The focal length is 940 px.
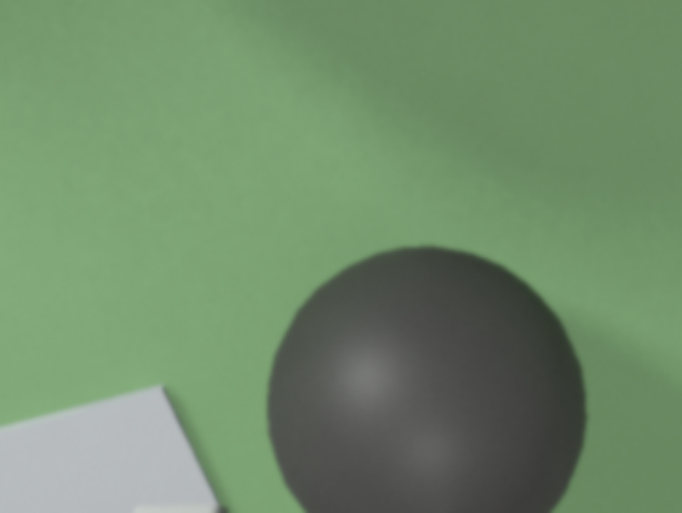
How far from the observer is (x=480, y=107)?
0.203 metres

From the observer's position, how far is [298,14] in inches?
7.56

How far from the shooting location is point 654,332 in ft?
0.767

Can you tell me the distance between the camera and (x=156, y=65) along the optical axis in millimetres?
197

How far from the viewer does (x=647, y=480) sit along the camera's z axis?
0.258 m

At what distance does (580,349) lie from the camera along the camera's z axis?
236 mm

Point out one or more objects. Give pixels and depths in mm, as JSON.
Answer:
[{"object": "ball", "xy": [427, 409], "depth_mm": 168}, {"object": "tile", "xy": [56, 507], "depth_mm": 254}]
